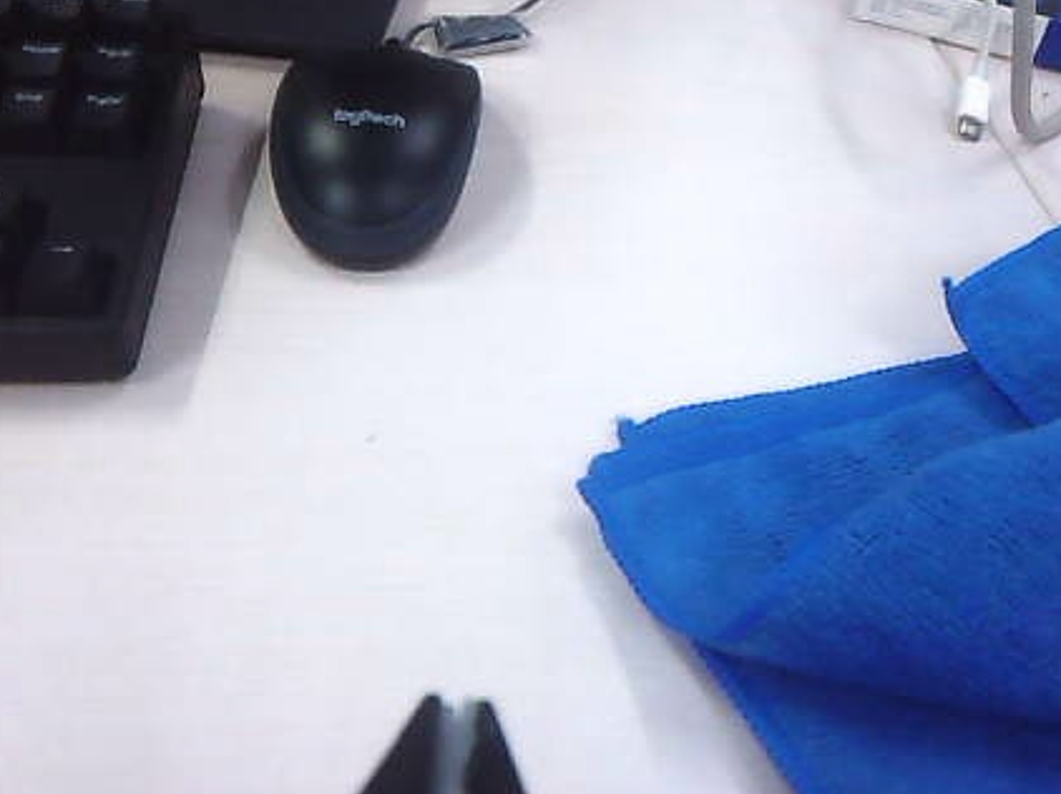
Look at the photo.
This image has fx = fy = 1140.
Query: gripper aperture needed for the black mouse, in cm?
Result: 5.7 cm
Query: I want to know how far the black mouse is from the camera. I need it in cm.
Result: 32.4 cm
